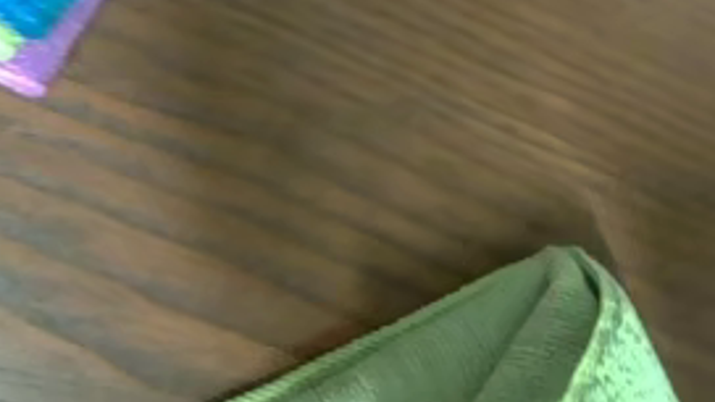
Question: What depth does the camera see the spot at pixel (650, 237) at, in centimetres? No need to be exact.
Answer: 28 centimetres

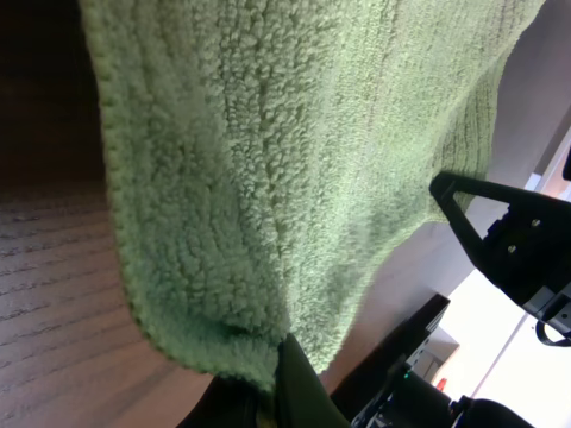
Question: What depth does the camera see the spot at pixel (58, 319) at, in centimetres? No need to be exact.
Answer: 10 centimetres

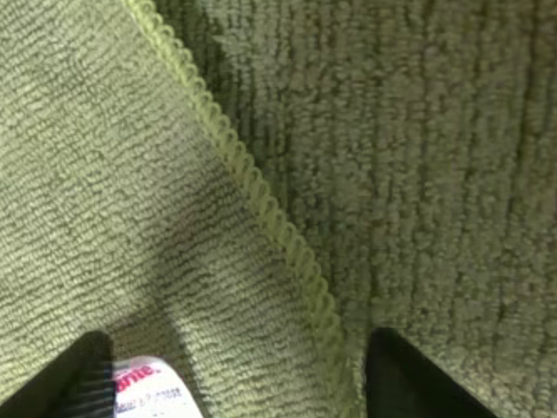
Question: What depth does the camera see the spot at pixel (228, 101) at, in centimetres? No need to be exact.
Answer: 10 centimetres

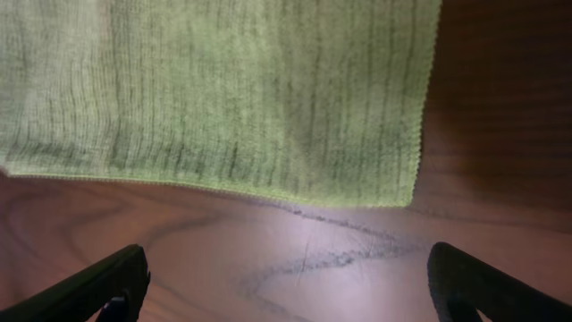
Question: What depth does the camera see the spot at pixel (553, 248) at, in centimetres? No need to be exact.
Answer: 11 centimetres

